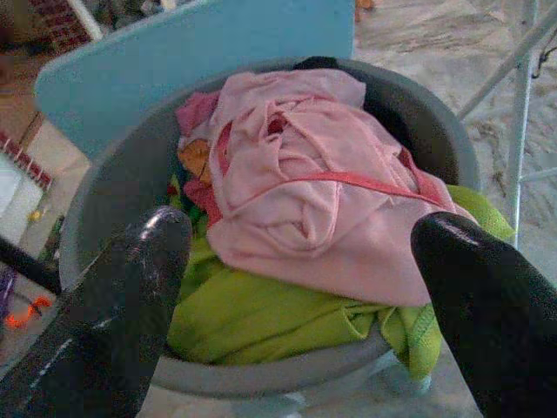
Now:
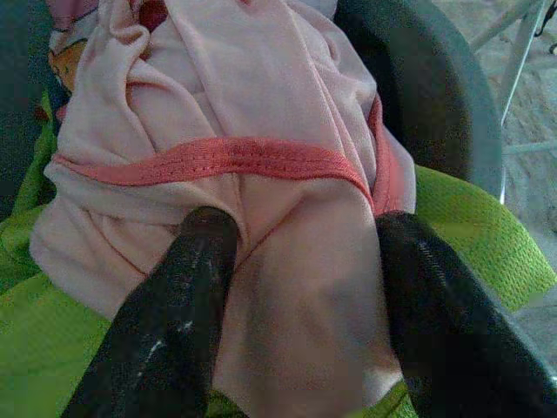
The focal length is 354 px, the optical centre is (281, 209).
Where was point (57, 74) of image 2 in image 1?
[182, 163]
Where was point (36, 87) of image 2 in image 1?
[171, 173]
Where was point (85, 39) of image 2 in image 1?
[201, 139]
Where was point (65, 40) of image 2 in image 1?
[187, 141]
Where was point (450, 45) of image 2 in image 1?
[438, 110]
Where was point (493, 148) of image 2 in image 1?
[471, 165]
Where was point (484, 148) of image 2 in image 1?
[466, 165]
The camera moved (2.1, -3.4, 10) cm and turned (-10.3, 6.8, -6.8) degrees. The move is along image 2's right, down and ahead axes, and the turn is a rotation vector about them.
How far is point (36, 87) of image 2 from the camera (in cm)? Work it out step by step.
Match in image 1: (171, 173)
Lens distortion: small
With the camera's turn undone = (171, 173) rotated by (10.3, -6.8, 6.8) degrees = (127, 87)
Parallax in x = 127 - 36 = 91 px
Pixels from centre = 127 - 281 = -154 px
Depth = (focal length * move right - pixels from centre * move ahead) / parallax = (354 * 2.1 - (-154) * 10) / 91 = (743.4 - (-1540)) / 91 = 2283.4 / 91 = 25.1 cm
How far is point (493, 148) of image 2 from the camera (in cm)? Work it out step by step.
Match in image 1: (471, 165)
Lens distortion: small
With the camera's turn undone = (471, 165) rotated by (10.3, -6.8, 6.8) degrees = (432, 123)
Parallax in x = 432 - 493 = -61 px
Pixels from centre = 432 - 281 = 151 px
Depth = (focal length * move right - pixels from centre * move ahead) / parallax = (354 * 2.1 - 151 * 10) / (-61) = (743.4 - 1510) / (-61) = -766.6 / (-61) = 12.6 cm
